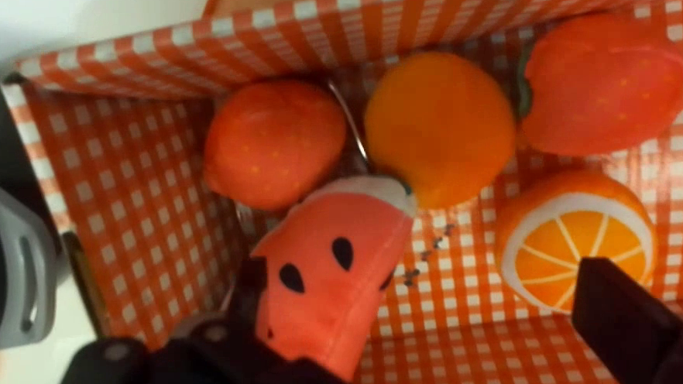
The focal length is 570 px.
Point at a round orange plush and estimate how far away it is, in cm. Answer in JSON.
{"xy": [440, 117], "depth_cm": 19.7}
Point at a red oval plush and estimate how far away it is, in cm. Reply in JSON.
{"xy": [605, 68], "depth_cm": 18.0}
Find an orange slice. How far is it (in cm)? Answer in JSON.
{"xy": [574, 219], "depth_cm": 20.4}
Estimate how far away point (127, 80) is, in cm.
16.6
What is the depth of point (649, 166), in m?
0.229
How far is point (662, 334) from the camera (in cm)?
12.2
